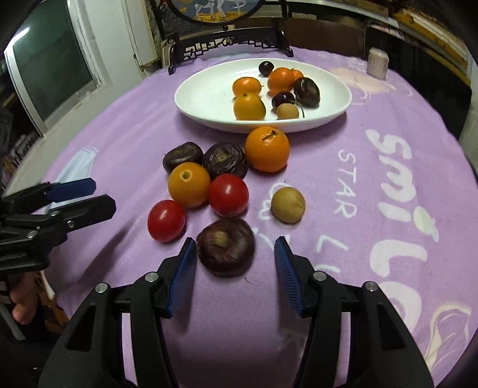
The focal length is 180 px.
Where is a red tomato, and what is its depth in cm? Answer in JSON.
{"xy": [228, 195], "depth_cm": 12.7}
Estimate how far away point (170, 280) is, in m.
0.077
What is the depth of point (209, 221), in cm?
14.3
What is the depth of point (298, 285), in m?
0.073
